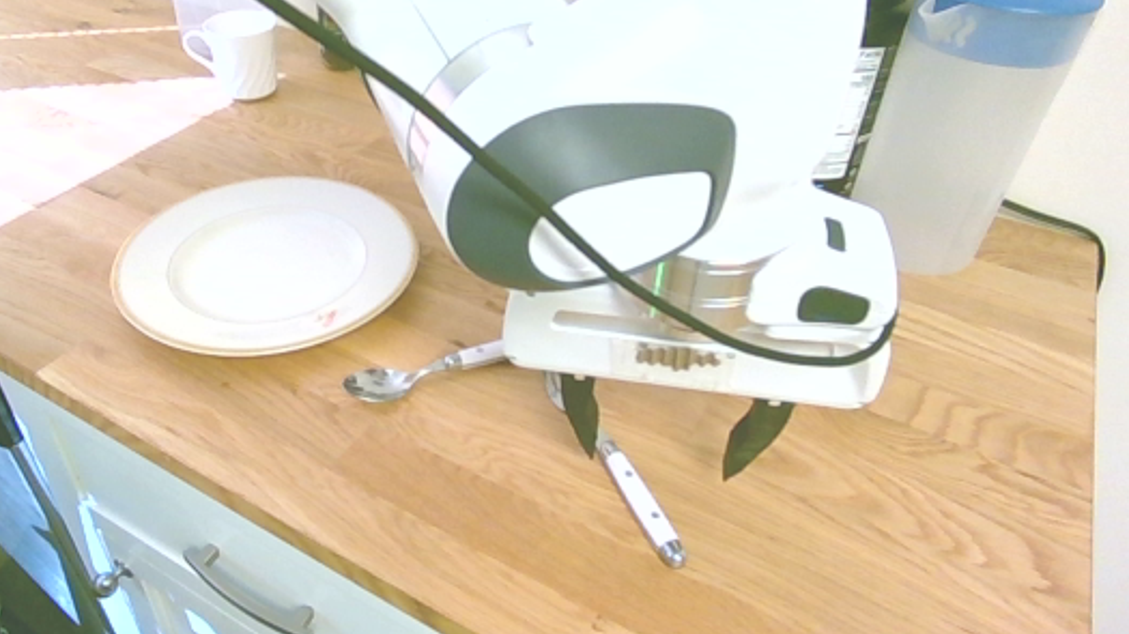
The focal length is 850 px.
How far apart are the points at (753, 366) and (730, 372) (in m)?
0.01
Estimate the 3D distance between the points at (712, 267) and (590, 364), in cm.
12.0
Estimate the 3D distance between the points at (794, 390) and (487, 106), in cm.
25.2
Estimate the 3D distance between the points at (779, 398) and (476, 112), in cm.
25.8
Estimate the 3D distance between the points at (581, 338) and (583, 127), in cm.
19.2
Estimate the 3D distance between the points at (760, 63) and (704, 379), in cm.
20.5
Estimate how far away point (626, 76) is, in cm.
28.5
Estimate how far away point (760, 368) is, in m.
0.44
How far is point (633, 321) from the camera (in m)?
0.44
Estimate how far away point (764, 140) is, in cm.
31.3
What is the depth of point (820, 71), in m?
0.30
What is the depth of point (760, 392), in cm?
44.8
